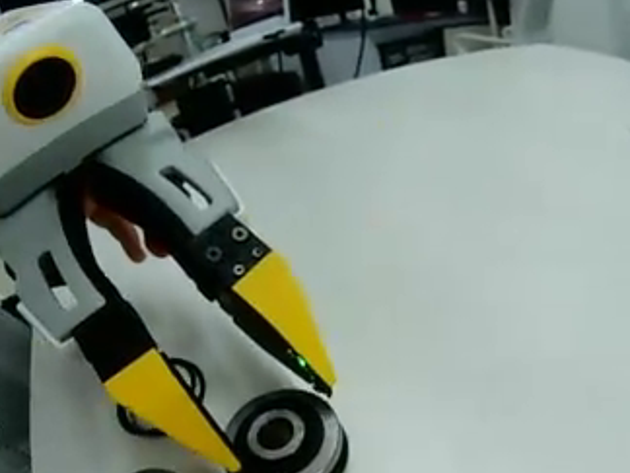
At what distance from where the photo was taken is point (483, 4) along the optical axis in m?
1.886

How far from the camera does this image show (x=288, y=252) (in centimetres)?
25.3

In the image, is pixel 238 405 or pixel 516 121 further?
pixel 516 121

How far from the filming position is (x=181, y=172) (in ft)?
0.483

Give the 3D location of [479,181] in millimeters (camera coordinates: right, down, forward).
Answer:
(118, -42, 282)

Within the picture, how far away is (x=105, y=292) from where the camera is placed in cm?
12.5

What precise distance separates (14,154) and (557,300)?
22.9 cm

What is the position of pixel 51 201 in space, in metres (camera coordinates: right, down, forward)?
(-0.096, -0.017, 0.130)

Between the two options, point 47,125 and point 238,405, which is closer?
point 47,125

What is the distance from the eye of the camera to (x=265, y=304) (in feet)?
0.428

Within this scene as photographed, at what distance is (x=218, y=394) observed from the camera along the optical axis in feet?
0.553

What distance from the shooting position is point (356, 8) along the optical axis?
7.885 ft

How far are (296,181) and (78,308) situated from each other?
0.793 ft

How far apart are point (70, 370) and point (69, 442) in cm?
5.5

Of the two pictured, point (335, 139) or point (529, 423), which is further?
point (335, 139)

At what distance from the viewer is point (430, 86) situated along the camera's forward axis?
0.539 m

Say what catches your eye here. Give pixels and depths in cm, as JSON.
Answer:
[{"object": "metal wheel", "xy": [288, 448], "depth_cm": 11.7}]

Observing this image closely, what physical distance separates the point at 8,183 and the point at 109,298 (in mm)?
55
